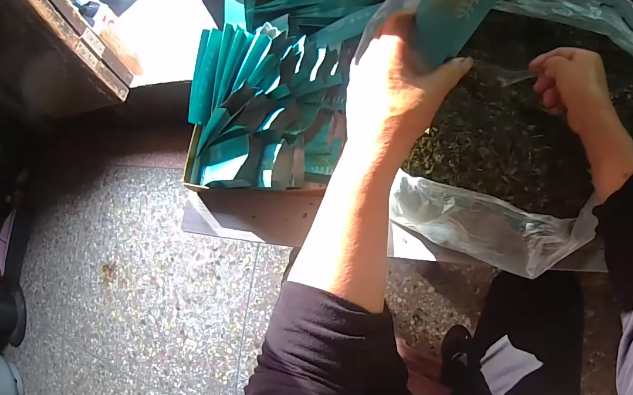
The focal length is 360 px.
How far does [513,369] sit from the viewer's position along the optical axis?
36.8 cm

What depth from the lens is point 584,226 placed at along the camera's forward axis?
284 mm

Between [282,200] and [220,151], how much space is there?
0.328 feet

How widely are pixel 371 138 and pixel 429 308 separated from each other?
2.420 ft

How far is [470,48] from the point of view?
0.402 metres

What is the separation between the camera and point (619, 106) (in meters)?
0.316

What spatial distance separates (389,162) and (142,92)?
1012 mm

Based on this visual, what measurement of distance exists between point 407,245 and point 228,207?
0.761ft

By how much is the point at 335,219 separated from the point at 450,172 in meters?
0.133

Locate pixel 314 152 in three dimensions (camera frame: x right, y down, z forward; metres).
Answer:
(-0.003, -0.052, 0.416)

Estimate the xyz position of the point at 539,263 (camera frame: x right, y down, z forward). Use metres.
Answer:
(0.220, 0.067, 0.306)

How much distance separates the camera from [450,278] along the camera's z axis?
0.885 metres

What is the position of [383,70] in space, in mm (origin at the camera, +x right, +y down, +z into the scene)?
(49, -100, 266)

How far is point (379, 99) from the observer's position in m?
0.267

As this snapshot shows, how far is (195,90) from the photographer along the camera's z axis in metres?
0.455

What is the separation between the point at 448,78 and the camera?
275 millimetres

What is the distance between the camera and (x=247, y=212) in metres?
0.454
